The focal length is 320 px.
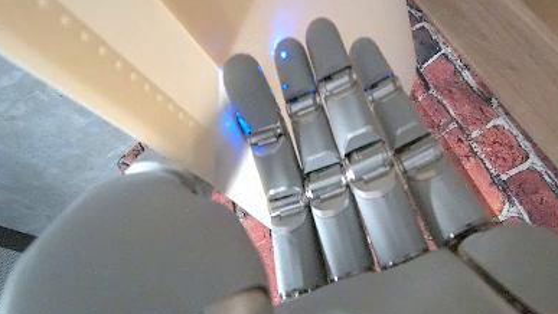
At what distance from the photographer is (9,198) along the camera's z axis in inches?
45.94

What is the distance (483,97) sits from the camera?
23.68 inches

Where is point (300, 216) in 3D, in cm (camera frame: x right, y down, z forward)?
(0.7, 1.8, 10.0)

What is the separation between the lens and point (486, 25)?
1.745 ft

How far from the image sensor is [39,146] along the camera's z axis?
106.5 cm

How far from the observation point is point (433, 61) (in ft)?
2.261

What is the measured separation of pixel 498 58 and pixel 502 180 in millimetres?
191

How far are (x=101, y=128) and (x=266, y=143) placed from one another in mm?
1124

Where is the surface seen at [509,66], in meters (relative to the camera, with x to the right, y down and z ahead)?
(0.380, -0.135, 0.510)

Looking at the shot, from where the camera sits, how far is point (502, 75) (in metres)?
0.537

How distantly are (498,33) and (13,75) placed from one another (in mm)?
1096

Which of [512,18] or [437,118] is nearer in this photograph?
[512,18]

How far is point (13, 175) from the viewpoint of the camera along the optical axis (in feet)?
3.649

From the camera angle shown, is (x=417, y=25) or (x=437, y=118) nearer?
(x=437, y=118)

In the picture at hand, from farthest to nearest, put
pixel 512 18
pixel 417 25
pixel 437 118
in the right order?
1. pixel 417 25
2. pixel 437 118
3. pixel 512 18

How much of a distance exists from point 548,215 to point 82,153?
49.50 inches

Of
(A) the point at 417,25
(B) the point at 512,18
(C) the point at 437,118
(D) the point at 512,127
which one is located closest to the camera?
(B) the point at 512,18

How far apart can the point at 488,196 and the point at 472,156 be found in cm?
7.7

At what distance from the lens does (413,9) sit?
769 millimetres

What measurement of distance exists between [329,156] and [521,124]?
594mm

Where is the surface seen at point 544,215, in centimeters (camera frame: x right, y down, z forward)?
(42.1, 8.4, 46.3)

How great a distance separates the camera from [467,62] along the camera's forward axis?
63.3 centimetres
